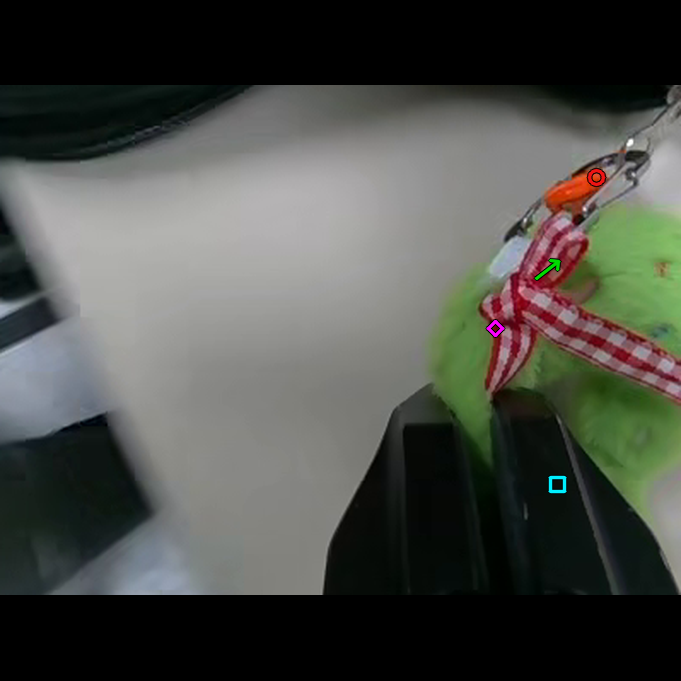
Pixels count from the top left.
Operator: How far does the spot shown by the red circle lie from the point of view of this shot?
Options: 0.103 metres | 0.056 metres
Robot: 0.103 metres
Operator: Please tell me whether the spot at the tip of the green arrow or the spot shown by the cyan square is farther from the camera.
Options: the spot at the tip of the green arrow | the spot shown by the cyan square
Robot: the spot at the tip of the green arrow
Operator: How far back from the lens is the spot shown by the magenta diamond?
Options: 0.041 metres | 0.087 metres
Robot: 0.087 metres
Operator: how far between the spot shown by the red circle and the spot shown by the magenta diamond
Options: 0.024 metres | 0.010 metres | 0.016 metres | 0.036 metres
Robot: 0.036 metres
